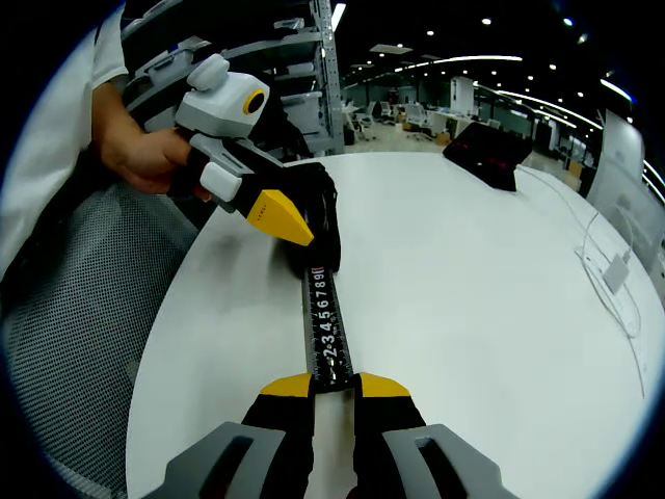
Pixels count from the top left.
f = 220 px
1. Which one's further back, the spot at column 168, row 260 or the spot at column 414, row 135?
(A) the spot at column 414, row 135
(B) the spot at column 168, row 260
(A) the spot at column 414, row 135
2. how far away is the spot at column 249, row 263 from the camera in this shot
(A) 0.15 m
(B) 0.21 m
(B) 0.21 m
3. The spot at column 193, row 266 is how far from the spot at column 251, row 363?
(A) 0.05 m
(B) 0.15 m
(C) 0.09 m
(B) 0.15 m
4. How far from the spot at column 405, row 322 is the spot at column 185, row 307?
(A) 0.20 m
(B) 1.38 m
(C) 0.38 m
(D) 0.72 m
(A) 0.20 m
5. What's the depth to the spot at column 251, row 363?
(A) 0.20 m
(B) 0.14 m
(B) 0.14 m
